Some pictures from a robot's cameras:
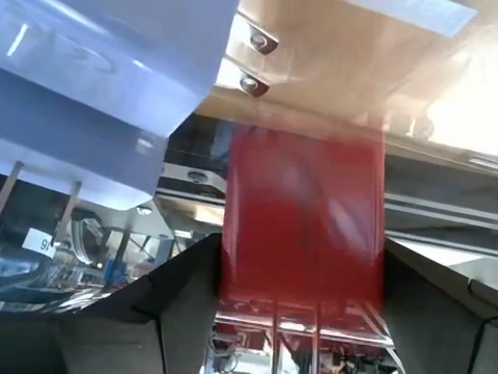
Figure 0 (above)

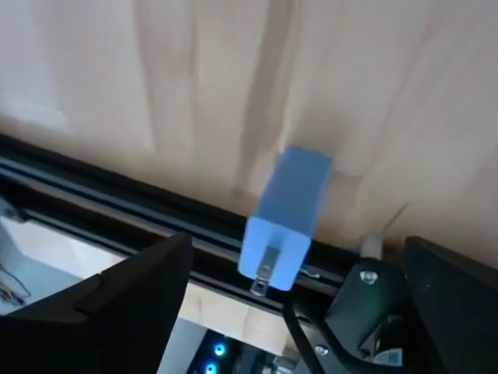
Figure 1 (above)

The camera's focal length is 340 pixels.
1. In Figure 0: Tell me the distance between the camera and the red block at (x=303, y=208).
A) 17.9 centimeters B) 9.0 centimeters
B)
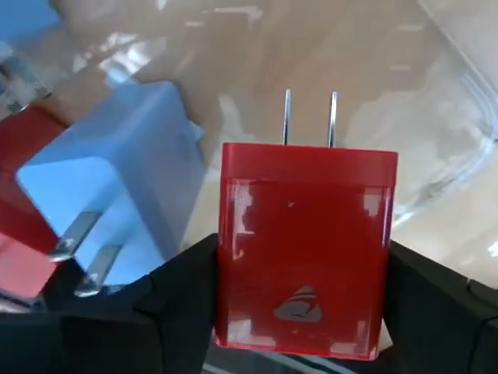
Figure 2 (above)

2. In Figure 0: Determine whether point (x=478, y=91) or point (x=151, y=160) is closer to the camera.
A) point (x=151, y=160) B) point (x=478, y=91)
A)
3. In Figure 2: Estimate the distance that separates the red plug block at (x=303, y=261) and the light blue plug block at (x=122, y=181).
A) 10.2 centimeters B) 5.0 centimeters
B)
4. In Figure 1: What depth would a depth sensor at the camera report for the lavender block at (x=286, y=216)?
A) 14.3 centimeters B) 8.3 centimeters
A)
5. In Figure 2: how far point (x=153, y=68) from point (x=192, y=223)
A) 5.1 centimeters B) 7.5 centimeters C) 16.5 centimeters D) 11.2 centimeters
B)
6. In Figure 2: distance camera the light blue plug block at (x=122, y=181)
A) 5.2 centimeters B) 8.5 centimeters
B)
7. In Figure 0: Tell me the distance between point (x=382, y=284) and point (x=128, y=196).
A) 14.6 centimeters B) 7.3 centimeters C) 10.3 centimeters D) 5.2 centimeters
B)
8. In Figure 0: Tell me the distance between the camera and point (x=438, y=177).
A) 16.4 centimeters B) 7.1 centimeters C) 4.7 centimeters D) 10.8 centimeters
A)
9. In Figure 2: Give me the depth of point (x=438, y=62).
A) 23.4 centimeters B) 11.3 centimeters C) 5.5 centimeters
B)
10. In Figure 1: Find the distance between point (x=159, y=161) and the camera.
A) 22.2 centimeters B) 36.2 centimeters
A)
